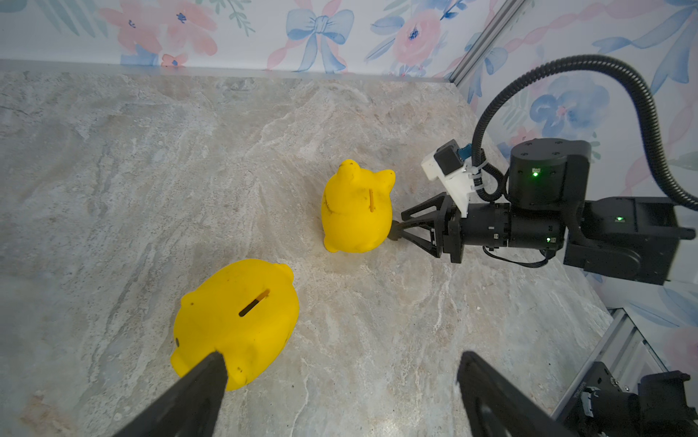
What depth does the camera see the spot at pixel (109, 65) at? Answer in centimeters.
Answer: About 36.4 centimeters.
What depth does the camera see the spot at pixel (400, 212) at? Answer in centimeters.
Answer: About 44.9 centimeters.
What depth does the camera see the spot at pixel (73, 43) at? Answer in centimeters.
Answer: About 34.3 centimeters.
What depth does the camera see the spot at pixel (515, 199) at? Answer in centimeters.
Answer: About 28.6 centimeters.
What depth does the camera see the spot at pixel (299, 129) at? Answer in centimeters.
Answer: About 44.0 centimeters.
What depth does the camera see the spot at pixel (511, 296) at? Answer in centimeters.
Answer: About 47.1 centimeters.
